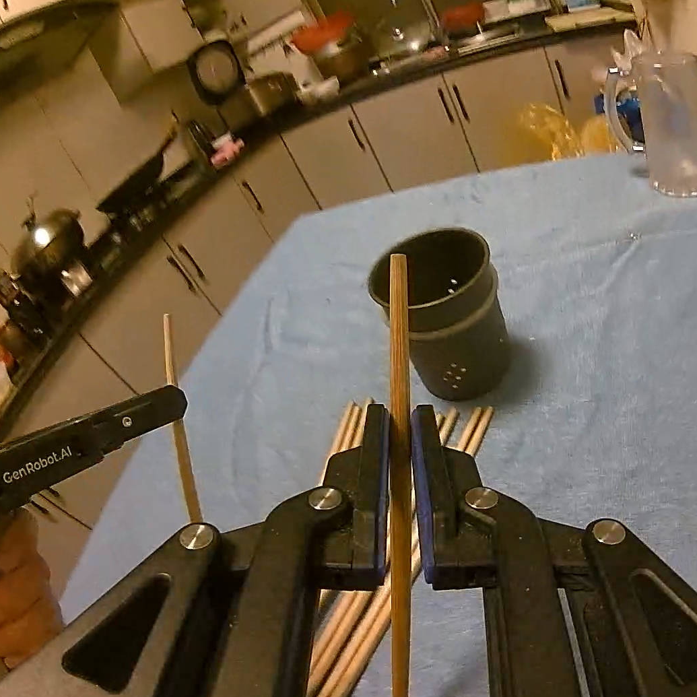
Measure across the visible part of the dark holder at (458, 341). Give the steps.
Actual size ≈ 12.3 cm
Opposite edges: (417, 235), (471, 398)
Size in the image = sqrt((471 - 417)^2 + (398 - 235)^2) = 172 px
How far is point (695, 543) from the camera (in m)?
0.15
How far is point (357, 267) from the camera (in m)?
0.50
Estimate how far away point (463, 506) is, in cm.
7.9
